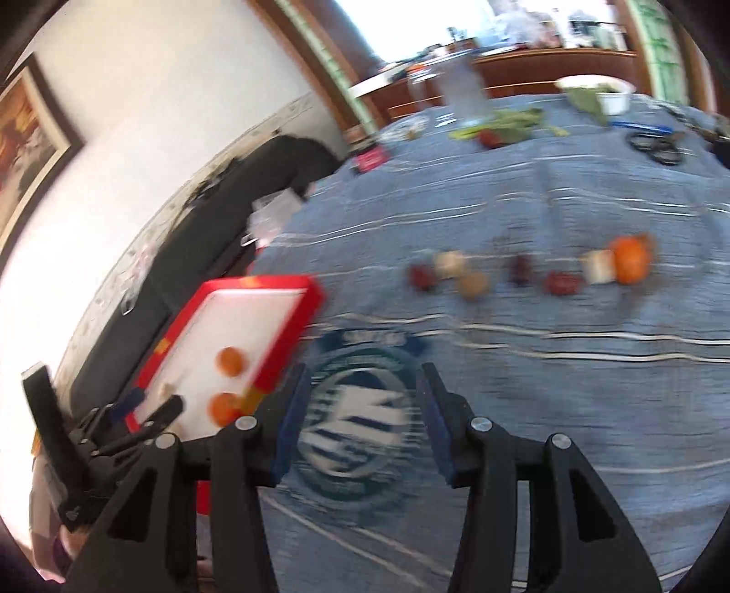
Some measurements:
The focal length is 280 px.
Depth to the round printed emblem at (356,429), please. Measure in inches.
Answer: Depth: 7.1 inches.
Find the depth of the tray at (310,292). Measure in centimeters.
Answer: I'd say 28.0 centimeters.
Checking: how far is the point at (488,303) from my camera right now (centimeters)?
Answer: Looks like 19.1 centimeters.
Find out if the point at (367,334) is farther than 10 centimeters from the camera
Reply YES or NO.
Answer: YES.
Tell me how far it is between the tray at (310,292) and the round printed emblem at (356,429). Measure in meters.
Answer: The distance is about 0.148 meters.
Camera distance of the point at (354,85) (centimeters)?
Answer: Close to 98.6 centimeters.
